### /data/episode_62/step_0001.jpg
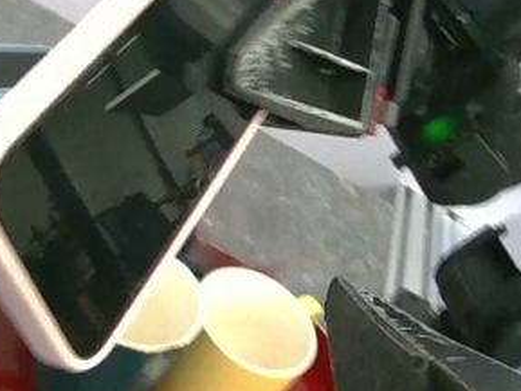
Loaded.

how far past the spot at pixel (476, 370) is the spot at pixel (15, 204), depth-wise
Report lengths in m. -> 0.048 m
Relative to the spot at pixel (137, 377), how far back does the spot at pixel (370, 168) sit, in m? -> 0.494 m
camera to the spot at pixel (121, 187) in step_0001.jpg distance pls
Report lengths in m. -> 0.185 m
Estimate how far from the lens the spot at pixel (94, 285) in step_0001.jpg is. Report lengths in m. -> 0.178 m
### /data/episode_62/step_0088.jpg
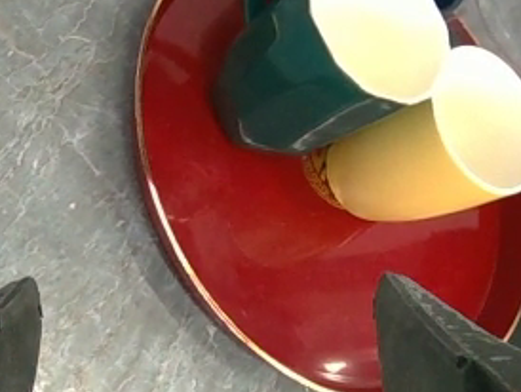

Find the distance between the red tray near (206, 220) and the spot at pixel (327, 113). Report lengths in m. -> 0.092 m
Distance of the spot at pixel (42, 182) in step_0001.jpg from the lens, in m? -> 0.157 m
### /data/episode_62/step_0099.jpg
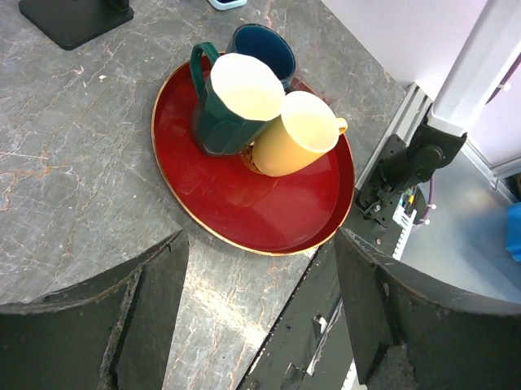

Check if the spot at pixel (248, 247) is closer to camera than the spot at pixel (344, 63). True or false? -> True
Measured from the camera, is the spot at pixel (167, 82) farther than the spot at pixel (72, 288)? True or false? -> True
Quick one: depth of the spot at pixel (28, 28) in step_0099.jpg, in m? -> 0.359 m
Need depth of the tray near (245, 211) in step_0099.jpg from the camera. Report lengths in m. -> 0.406 m
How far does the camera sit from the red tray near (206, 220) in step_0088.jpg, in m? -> 0.399 m
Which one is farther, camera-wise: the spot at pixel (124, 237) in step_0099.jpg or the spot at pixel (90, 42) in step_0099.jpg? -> The spot at pixel (90, 42) in step_0099.jpg
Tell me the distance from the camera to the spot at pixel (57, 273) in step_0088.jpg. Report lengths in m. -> 0.350 m
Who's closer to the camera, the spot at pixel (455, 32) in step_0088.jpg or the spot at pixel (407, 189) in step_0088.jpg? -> The spot at pixel (407, 189) in step_0088.jpg
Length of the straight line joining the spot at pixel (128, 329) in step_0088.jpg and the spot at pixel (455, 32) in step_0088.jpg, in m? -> 0.303 m
